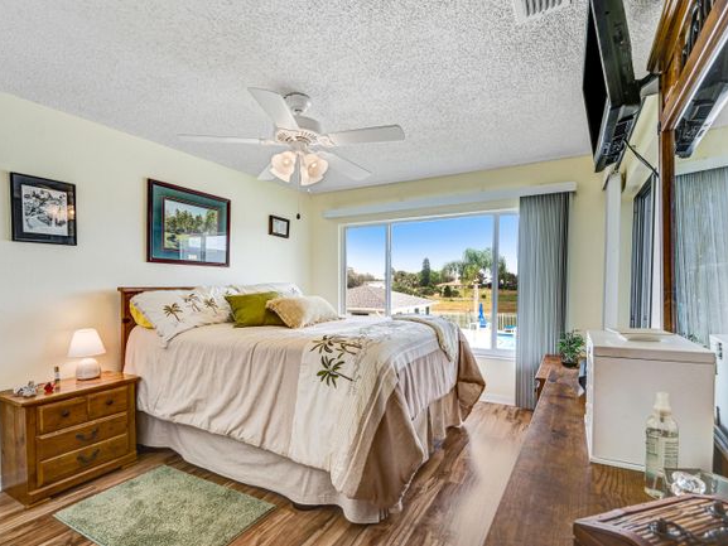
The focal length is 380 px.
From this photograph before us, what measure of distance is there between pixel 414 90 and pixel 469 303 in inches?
99.8

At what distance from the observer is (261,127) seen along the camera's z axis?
283 cm

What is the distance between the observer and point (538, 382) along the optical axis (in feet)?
8.51

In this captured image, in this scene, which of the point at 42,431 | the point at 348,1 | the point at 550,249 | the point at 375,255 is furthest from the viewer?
the point at 375,255

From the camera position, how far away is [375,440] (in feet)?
6.09

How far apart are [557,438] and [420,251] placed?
11.5ft

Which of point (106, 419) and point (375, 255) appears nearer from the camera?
point (106, 419)

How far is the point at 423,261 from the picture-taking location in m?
4.46

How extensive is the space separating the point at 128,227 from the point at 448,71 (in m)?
2.62

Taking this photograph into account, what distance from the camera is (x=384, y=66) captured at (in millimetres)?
2025

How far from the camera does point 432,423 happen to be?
8.65ft

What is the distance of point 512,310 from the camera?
3.91m

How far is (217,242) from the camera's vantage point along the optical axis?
148 inches

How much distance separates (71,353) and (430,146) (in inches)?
118

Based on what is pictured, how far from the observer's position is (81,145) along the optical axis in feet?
8.91

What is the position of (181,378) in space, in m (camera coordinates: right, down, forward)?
(-1.20, 0.70, 2.50)

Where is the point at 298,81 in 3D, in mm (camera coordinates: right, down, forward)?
(-370, -1086, 2157)

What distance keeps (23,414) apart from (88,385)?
349mm

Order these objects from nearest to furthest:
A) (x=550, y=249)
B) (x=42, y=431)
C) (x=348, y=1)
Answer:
1. (x=348, y=1)
2. (x=42, y=431)
3. (x=550, y=249)

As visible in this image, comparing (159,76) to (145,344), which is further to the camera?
(145,344)

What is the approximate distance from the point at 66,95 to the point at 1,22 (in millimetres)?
701

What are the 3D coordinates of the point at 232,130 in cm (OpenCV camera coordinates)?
(-99, -108, 287)

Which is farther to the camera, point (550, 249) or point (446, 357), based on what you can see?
point (550, 249)
